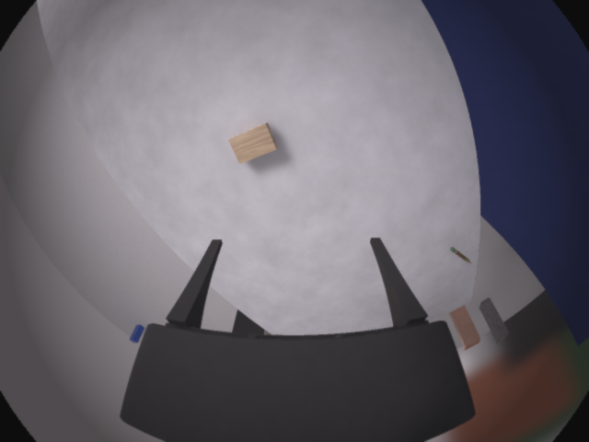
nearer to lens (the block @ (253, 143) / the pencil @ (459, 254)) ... The block.
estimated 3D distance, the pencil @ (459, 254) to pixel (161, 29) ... 0.584 meters.
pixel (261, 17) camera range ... 0.151 meters.
